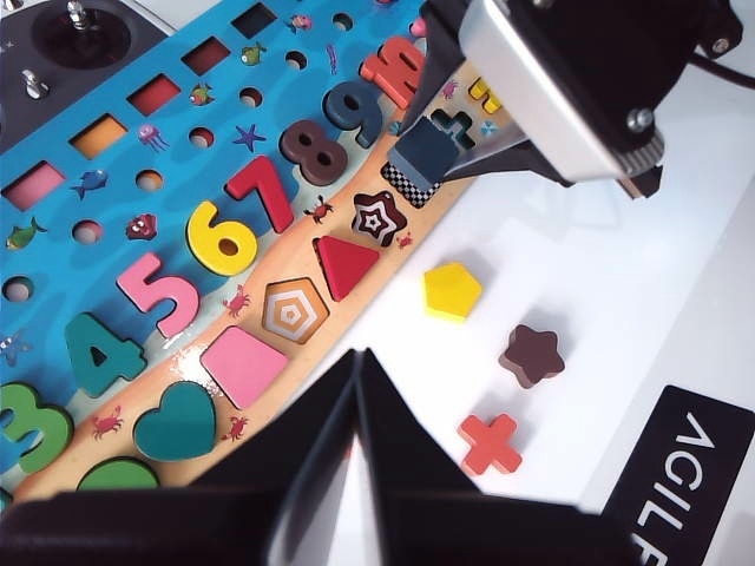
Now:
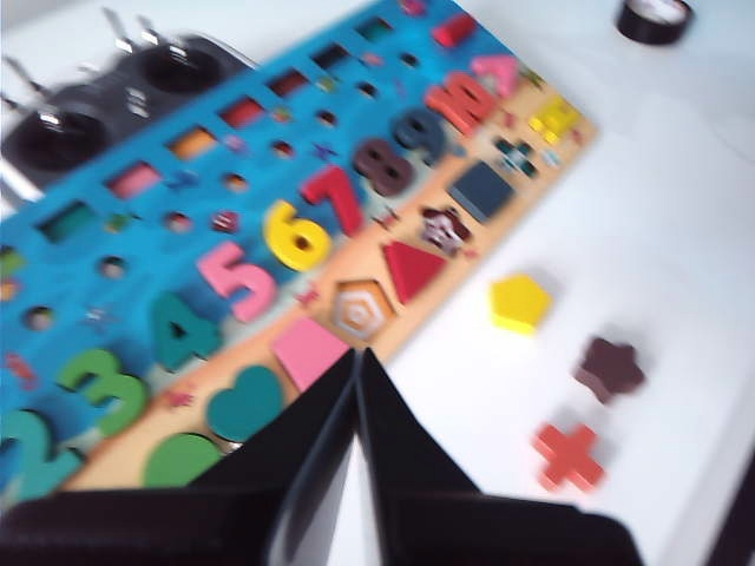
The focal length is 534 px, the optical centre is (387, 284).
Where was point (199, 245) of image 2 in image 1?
[113, 256]
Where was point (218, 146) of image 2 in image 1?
[129, 138]
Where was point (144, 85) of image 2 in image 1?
[41, 61]
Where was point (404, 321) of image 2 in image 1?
[336, 318]
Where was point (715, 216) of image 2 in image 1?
hidden
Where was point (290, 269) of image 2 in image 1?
[217, 274]
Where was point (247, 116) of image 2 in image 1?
[161, 99]
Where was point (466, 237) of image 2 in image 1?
[401, 223]
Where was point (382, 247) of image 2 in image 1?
[315, 241]
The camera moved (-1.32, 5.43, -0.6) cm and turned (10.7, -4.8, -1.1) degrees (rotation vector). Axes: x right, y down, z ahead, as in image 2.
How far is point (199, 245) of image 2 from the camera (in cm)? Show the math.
In image 1: (113, 256)
Lens distortion: small
With the camera's turn undone = (113, 256) rotated by (-10.7, 4.8, 1.1) degrees = (165, 351)
Parallax in y = 351 - 245 = 106 px
Pixels from centre = 351 - 284 = 67 px
Depth = (focal length * move down - pixels from centre * move ahead) / parallax = (534 * 5.43 - 67 * (-0.6)) / 106 = (2899.62 - (-40.2)) / 106 = 2939.82 / 106 = 27.7 cm
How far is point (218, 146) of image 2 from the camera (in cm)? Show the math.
In image 1: (129, 138)
Lens distortion: small
With the camera's turn undone = (129, 138) rotated by (-10.7, 4.8, 1.1) degrees = (191, 240)
Parallax in y = 240 - 146 = 94 px
Pixels from centre = 240 - 284 = -44 px
Depth = (focal length * move down - pixels from centre * move ahead) / parallax = (534 * 5.43 - (-44) * (-0.6)) / 94 = (2899.62 - 26.4) / 94 = 2873.22 / 94 = 30.6 cm
